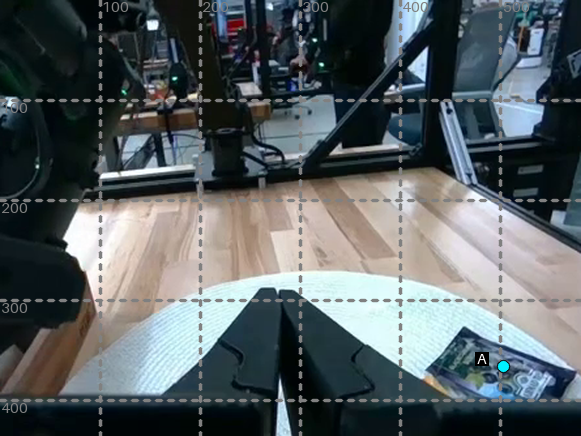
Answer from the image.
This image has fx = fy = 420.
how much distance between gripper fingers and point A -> Distance from the fingertips to point A: 0.266 metres.
